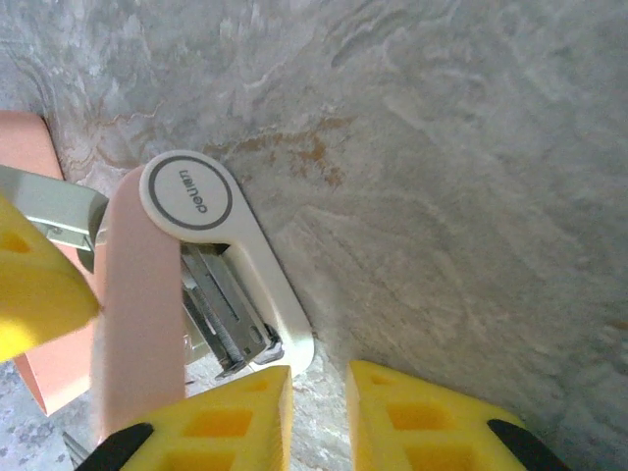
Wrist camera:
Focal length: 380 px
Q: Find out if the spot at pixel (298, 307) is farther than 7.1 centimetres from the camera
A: Yep
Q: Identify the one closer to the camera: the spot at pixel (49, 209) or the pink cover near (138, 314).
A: The pink cover near (138, 314)
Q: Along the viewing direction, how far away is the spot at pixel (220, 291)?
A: 9.8 centimetres
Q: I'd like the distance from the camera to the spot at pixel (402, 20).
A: 6.2 centimetres
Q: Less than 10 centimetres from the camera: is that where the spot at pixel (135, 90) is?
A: Nope
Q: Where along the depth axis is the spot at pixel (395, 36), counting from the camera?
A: 6.4 centimetres
